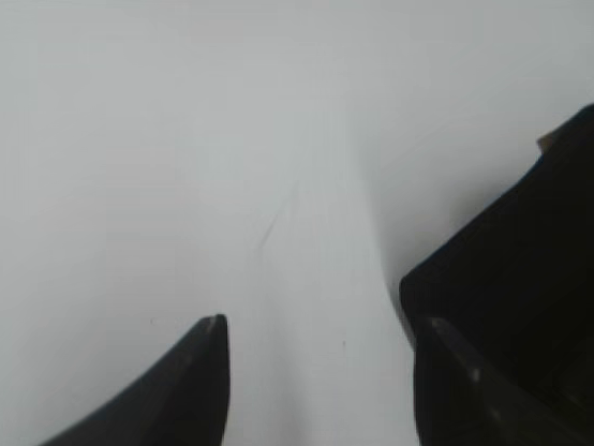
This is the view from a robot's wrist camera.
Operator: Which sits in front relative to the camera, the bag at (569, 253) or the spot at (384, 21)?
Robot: The bag at (569, 253).
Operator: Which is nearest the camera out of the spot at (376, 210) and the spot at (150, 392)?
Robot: The spot at (150, 392).
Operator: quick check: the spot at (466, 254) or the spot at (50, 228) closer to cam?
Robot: The spot at (466, 254).
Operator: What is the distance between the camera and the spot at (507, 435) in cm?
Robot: Around 7.4 cm.
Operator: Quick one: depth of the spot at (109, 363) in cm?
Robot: Around 25.3 cm.
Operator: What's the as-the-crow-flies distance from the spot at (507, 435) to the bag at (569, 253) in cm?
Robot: Around 11.5 cm.
